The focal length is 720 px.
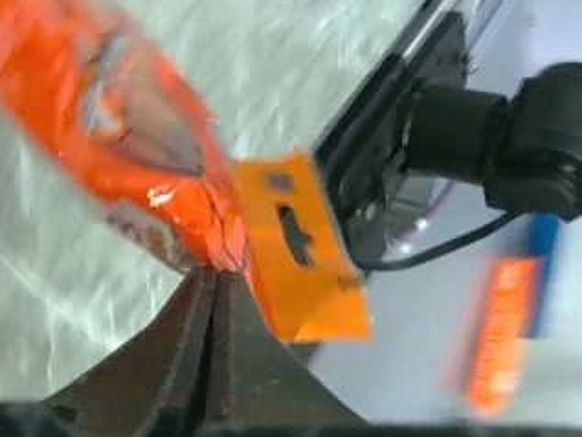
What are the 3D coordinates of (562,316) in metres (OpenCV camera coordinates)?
(0.417, 0.151, 1.135)

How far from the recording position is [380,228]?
50.9cm

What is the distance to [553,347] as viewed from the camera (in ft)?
3.91

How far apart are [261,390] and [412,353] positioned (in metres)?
0.60

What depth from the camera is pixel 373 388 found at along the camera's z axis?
1.960ft

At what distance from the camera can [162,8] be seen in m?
0.29

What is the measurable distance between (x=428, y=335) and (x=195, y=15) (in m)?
0.47

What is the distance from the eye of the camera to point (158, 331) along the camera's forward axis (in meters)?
0.11

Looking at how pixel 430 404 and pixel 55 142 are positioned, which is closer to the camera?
pixel 55 142

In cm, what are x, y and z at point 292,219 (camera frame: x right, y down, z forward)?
(0.0, 0.0, 18.3)

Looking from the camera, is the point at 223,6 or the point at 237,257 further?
the point at 223,6

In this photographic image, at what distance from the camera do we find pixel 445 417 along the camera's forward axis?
823mm

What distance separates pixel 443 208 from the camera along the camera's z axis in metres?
0.63

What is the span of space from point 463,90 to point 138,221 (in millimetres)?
376

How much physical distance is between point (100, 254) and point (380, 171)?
23.9 centimetres

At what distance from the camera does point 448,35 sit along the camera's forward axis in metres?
0.53

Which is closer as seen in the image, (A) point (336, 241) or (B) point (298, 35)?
(A) point (336, 241)

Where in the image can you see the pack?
(39, 2)
